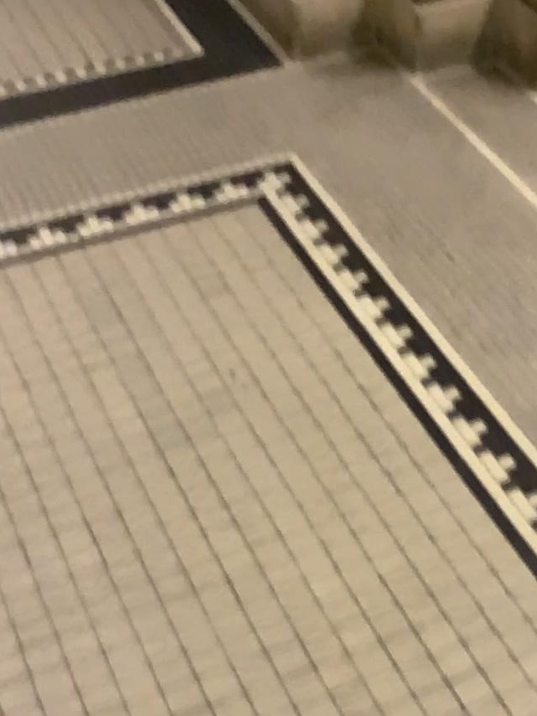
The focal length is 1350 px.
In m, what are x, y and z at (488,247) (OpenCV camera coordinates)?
(0.36, -0.18, 2.23)

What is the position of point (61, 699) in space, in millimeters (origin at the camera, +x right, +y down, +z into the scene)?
(-240, 394, 1541)

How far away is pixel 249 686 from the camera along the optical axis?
1.54m

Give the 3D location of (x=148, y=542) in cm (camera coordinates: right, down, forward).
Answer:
(-15, 24, 173)

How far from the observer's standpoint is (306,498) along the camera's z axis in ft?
5.85

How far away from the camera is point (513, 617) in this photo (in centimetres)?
160

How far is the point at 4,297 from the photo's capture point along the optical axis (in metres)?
2.20

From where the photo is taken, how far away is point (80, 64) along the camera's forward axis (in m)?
2.83

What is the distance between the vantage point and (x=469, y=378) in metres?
1.96

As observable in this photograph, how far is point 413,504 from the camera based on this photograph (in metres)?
1.76

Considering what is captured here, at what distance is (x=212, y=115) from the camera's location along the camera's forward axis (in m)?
2.63

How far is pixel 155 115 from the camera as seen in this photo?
2.64m
